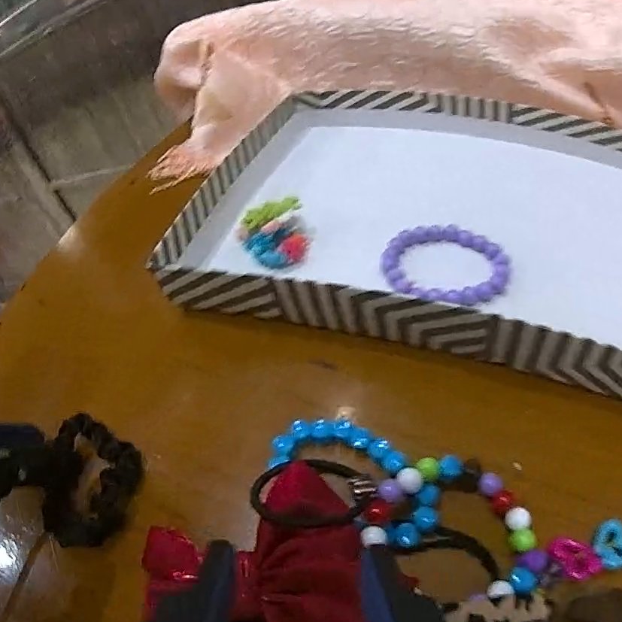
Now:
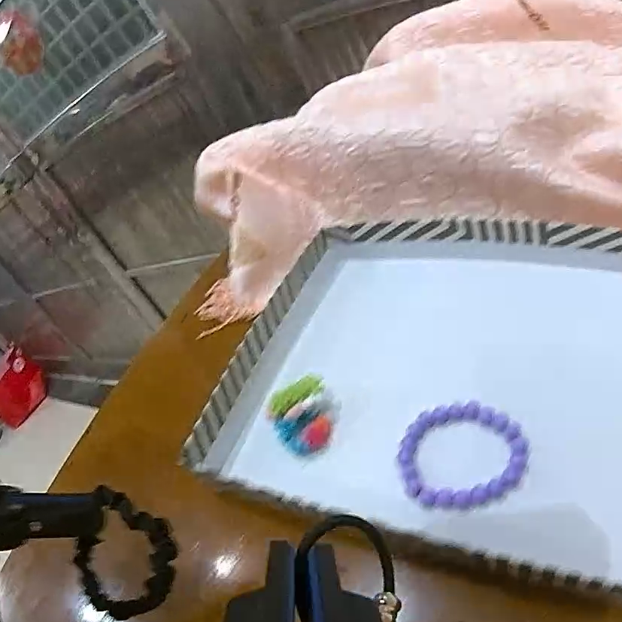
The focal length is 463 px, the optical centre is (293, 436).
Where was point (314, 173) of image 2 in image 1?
[287, 51]
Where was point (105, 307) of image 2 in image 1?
[24, 225]
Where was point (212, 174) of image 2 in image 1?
[183, 45]
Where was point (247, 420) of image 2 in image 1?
[214, 244]
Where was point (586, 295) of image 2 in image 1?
[547, 167]
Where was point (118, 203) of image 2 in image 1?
[54, 113]
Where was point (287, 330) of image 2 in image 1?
[254, 173]
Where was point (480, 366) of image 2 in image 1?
[453, 204]
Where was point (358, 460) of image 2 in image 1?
[338, 270]
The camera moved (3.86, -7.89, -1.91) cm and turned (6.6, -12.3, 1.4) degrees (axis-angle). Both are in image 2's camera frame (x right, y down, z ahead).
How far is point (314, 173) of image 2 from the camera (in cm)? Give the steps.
Match in image 1: (287, 51)
Lens distortion: too large to triangulate
Depth ~ 36.4 cm
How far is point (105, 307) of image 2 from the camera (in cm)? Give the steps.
Match in image 1: (24, 225)
Lens distortion: too large to triangulate
Depth ~ 150.3 cm
